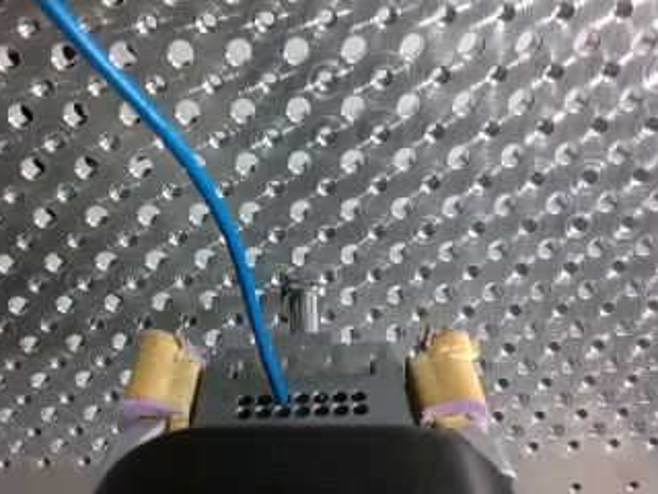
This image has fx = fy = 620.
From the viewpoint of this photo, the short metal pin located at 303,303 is 248mm away.
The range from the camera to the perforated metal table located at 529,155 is 239mm.
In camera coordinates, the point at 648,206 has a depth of 252mm.
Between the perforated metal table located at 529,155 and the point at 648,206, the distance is 55mm.
